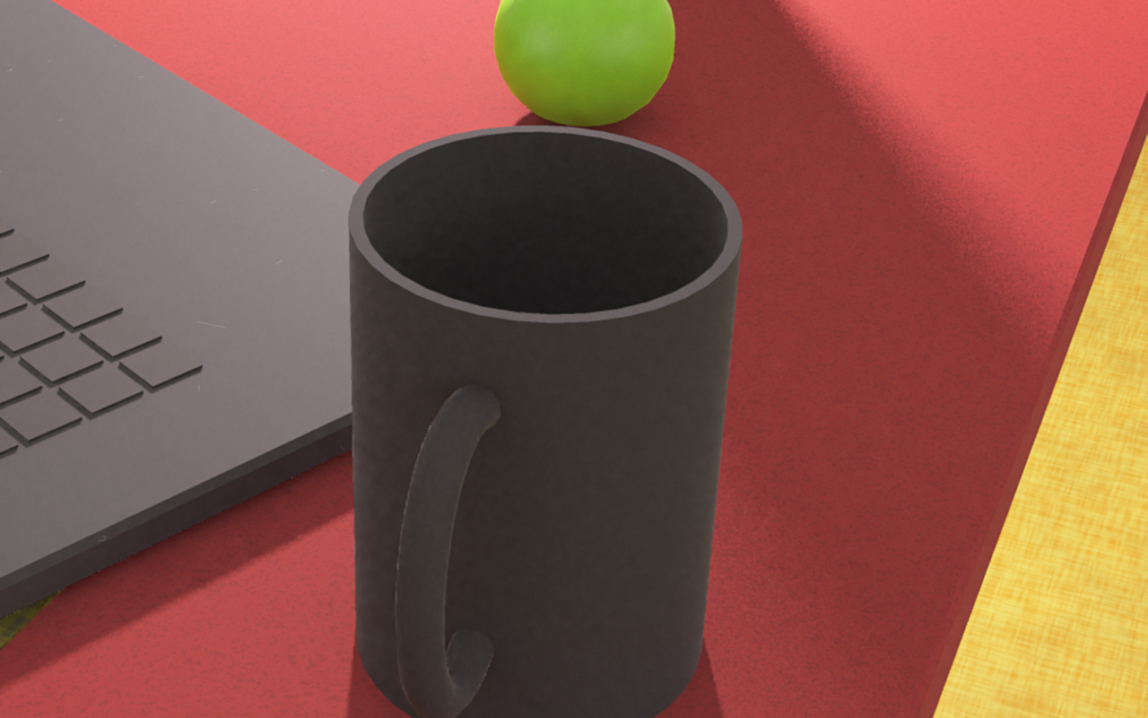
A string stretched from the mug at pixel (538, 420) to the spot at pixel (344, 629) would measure 0.108 meters.
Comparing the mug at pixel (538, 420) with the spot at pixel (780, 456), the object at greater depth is the spot at pixel (780, 456).
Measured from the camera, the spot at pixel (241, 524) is 0.552 meters away.
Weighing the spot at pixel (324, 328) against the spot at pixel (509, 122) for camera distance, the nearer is the spot at pixel (324, 328).
